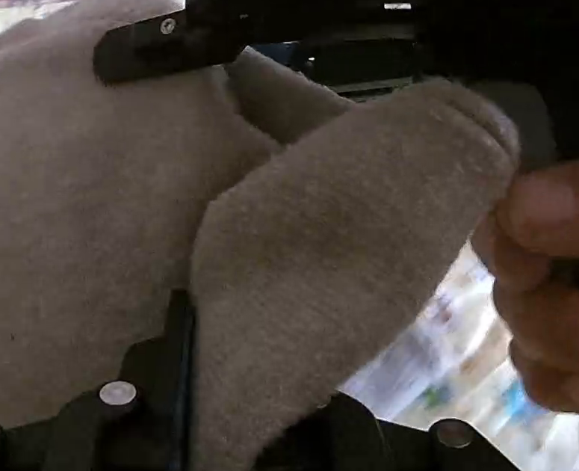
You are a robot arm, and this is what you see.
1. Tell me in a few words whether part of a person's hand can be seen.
Yes, at the right edge.
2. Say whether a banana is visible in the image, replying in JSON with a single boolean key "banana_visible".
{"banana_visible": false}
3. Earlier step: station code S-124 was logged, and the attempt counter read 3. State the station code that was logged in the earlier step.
S-124
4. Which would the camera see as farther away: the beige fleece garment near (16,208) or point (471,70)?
the beige fleece garment near (16,208)
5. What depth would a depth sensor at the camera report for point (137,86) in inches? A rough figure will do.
5 in
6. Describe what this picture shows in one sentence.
A close-up shows soft brownish-beige fabric folded up among black gripper parts, with a person's fingers at the right and a blurry multicoloured surface behind.
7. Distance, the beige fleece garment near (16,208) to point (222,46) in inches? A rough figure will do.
3 in
